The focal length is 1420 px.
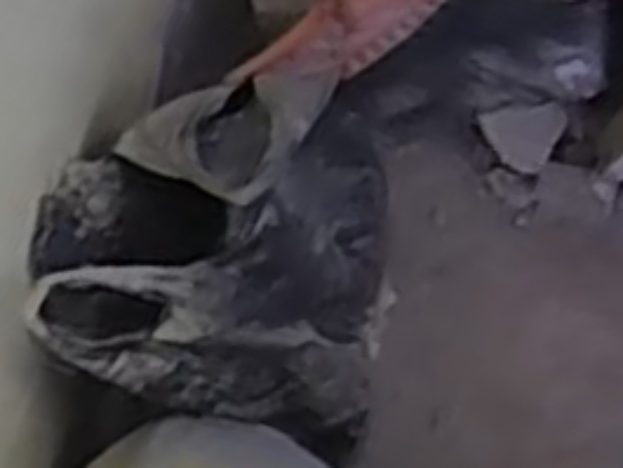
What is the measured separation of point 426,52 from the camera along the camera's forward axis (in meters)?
1.232

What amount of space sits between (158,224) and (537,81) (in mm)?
354

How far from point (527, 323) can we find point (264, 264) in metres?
0.262

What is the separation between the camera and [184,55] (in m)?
1.261

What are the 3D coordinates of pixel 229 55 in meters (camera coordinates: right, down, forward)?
(-0.072, -0.158, 1.270)

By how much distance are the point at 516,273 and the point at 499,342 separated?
6.1cm

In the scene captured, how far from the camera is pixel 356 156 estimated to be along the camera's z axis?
110.5 cm

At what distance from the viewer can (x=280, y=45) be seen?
117.1 cm

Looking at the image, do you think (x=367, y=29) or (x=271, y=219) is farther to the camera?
(x=367, y=29)

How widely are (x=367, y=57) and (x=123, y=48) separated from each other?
21.1 centimetres

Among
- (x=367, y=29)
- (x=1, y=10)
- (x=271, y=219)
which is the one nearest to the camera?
(x=1, y=10)

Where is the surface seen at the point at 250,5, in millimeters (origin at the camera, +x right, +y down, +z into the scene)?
(-52, -195, 1223)

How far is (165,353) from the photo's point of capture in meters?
0.975

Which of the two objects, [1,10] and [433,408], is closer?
[1,10]

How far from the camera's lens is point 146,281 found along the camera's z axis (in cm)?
91.5

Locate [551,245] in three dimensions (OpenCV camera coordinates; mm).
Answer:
(201, 10, 1181)

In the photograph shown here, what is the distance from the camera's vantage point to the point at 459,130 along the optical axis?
125.6 cm

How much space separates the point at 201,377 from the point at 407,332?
248mm

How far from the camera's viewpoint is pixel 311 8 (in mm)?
1158

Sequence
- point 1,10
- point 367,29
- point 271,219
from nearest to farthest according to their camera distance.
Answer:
1. point 1,10
2. point 271,219
3. point 367,29

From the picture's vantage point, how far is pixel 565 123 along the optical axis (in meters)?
1.240

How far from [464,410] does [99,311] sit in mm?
310
